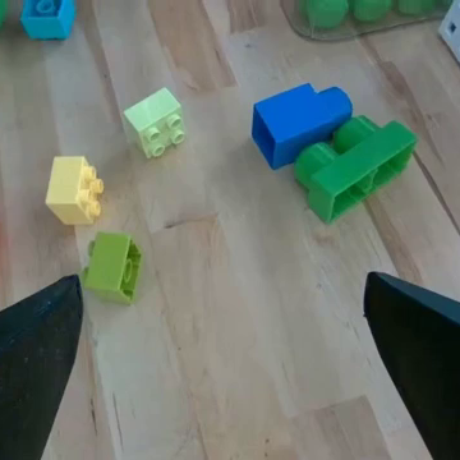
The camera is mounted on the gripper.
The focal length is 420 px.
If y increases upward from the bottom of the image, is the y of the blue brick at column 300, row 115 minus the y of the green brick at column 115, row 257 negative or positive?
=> Positive.
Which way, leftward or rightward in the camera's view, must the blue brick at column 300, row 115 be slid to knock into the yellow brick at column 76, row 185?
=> Leftward.
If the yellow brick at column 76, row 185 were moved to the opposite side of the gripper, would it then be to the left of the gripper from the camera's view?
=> No.
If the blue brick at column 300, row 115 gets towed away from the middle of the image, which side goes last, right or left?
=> Left.
